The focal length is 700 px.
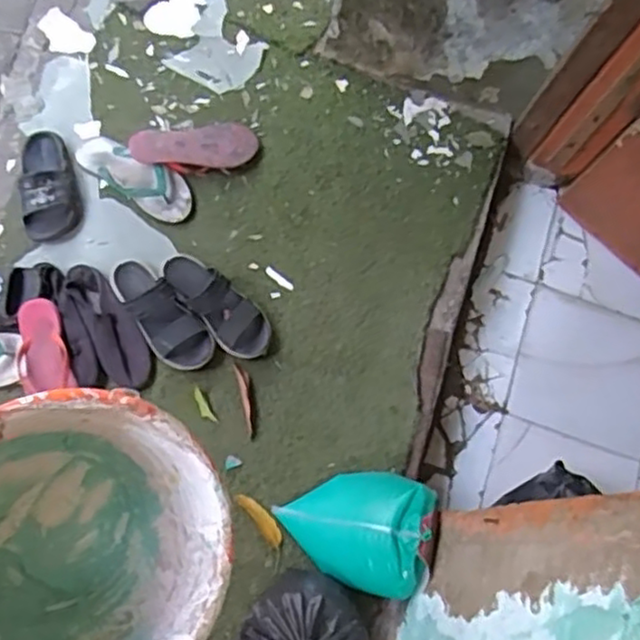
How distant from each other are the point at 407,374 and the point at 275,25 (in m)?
0.838

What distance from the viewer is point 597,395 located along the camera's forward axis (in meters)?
1.497

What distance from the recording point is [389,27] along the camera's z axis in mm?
1407

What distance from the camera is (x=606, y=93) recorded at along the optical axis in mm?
1320

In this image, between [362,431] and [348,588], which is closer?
[348,588]

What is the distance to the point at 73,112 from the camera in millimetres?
1455

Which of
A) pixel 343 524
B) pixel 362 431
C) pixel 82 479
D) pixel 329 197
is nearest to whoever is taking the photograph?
pixel 82 479

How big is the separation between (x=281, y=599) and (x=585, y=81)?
3.601 feet

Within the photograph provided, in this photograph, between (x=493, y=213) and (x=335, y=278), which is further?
(x=493, y=213)

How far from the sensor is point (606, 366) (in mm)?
1528

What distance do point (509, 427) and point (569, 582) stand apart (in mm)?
798

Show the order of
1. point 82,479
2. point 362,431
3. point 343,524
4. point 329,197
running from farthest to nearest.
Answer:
point 329,197 > point 362,431 > point 343,524 > point 82,479

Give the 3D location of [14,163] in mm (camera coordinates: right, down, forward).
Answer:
(-613, -315, 1412)

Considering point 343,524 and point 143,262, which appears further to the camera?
point 143,262

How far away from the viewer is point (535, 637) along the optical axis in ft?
2.227

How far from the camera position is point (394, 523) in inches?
44.33

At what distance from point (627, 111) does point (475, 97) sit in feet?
1.055

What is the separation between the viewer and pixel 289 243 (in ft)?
4.569

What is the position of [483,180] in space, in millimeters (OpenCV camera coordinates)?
(352, -299, 1490)

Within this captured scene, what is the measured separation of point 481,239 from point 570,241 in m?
0.254

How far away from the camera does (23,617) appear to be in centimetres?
62.6

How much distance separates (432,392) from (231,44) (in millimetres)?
861

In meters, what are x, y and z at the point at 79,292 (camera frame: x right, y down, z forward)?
(-0.439, -0.049, 1.278)
